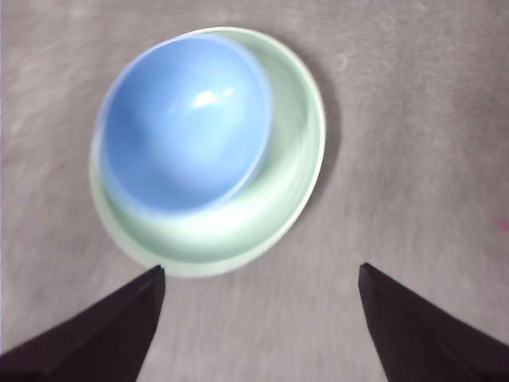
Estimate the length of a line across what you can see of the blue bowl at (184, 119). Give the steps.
Physical size ≈ 13.6 cm
Edge pixels: (178, 37), (191, 211)
Size in the image = √((191 − 178)² + (211 − 37)²) = 174 px
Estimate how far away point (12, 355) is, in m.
0.072
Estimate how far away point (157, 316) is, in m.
0.115
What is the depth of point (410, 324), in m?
0.087
